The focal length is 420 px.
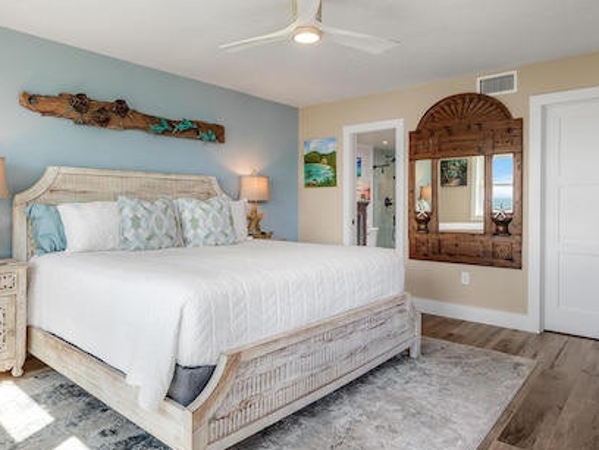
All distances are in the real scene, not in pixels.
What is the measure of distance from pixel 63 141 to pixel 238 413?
8.92 ft

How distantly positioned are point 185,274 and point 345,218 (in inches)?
136

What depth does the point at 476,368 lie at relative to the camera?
3.12m

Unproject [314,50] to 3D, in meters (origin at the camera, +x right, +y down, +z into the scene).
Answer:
(0.13, -1.48, 3.54)

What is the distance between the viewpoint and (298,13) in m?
2.21

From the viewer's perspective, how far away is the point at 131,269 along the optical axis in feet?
7.53

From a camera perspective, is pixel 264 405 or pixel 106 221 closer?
pixel 264 405

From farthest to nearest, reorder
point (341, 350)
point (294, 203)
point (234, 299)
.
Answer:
point (294, 203)
point (341, 350)
point (234, 299)

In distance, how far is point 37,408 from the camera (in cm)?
241

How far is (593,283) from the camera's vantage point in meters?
3.84

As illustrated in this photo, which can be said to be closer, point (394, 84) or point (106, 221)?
point (106, 221)

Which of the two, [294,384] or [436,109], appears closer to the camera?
[294,384]

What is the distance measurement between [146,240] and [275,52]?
1.88 metres

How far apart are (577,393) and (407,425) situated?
1.24 m

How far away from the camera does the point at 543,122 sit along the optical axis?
3949 millimetres

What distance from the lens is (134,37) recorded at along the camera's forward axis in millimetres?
3218

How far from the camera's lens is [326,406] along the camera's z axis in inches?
99.2

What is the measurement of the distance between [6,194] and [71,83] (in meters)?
1.19

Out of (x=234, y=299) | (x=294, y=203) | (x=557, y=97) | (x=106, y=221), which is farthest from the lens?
(x=294, y=203)

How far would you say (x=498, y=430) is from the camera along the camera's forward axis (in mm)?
2300

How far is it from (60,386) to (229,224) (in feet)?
5.79

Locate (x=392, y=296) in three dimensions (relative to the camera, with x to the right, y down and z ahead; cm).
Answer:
(66, 50, 305)

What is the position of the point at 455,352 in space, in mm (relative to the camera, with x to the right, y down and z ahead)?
(1231, 997, 3445)
